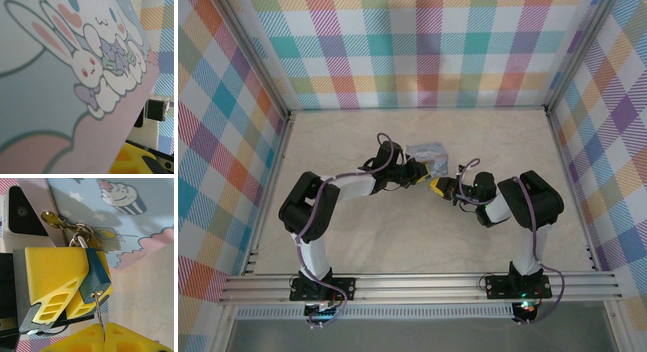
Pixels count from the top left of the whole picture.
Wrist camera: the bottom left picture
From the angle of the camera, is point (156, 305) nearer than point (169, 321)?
No

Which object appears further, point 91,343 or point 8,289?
point 8,289

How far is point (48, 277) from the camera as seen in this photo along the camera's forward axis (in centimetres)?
9.4

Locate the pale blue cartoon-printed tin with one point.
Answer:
(169, 210)

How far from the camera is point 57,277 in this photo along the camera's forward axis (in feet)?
0.307

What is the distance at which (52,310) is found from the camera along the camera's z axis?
0.346 ft

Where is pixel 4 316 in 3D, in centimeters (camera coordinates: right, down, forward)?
(-6.5, 4.1, 13.9)

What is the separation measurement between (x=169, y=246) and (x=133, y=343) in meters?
0.146

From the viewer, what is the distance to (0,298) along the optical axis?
13.8 centimetres

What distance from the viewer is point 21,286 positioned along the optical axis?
11.7 cm

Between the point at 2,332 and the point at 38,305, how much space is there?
65 millimetres

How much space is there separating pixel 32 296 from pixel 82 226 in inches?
1.81

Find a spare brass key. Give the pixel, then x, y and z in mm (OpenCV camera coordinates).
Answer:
[53, 219], at (-18, -25, 95)

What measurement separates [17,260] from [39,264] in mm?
39

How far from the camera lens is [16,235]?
15.5 cm

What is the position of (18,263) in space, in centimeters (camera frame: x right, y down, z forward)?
(-4.8, -0.1, 12.5)

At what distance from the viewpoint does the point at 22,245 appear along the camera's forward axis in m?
0.160

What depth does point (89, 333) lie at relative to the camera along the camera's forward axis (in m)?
0.079

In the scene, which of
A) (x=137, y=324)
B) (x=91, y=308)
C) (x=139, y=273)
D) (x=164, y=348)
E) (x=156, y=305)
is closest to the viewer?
(x=164, y=348)

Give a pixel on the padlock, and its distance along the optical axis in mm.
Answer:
(95,277), 92 mm

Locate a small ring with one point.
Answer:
[74,239]
